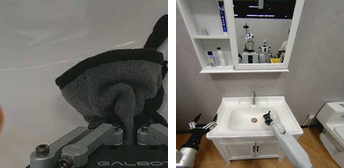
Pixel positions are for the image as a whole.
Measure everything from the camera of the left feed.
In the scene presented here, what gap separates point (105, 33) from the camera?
270 millimetres

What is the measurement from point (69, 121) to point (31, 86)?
5.7 centimetres

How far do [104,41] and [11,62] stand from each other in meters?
0.101

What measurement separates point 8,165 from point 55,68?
10.1 centimetres

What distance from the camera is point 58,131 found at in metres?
0.272

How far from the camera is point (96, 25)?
0.875ft

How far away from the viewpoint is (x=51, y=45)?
0.947ft

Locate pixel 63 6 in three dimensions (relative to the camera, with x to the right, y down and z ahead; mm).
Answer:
(-19, -72, 259)

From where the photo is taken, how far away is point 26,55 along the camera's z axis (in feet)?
0.974

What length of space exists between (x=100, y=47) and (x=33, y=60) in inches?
2.83

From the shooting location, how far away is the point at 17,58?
299mm

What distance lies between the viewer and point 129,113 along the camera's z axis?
0.585 feet

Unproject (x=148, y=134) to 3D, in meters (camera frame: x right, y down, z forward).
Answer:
(0.037, 0.029, 0.160)

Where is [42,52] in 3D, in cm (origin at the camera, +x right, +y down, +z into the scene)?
(-4.3, -3.3, 29.4)

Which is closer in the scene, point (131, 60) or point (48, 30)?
point (131, 60)

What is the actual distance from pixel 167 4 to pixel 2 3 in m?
0.152

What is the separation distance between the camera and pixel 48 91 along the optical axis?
0.293 m

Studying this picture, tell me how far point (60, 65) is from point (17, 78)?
0.047 meters

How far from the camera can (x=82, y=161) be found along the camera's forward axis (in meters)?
0.125

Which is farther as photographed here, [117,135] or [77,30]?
[77,30]
